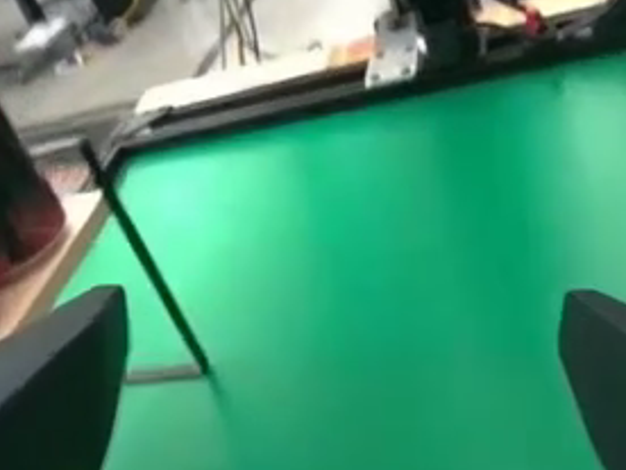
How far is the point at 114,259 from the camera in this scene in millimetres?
631

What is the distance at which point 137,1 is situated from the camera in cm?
429.7

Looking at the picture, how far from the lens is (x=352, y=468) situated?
1.280 feet

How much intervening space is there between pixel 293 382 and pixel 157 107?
502 millimetres

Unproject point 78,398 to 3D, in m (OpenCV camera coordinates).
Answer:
(-0.028, 0.020, 0.089)

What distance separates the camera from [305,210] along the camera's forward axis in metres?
0.601

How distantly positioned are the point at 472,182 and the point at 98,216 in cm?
29.1

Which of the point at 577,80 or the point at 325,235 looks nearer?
the point at 325,235

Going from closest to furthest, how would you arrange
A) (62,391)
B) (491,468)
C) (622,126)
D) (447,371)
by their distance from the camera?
(62,391)
(491,468)
(447,371)
(622,126)

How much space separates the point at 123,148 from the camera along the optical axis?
79.1cm

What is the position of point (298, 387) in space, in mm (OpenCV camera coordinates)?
(-10, 91, 448)

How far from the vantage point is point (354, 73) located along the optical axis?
760mm

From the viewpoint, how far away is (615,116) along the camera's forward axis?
0.568 metres

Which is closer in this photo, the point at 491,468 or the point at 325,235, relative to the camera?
the point at 491,468

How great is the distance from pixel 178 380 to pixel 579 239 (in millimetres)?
274

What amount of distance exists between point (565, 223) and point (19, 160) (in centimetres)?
34.1

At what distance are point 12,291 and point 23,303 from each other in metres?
0.013

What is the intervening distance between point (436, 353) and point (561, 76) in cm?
32.7

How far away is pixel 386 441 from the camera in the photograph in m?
0.397

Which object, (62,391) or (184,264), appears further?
(184,264)

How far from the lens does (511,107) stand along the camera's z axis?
629 millimetres

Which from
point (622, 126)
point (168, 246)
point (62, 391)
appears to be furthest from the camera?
point (168, 246)

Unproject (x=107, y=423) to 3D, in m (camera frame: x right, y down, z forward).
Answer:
(-0.028, 0.026, 0.101)
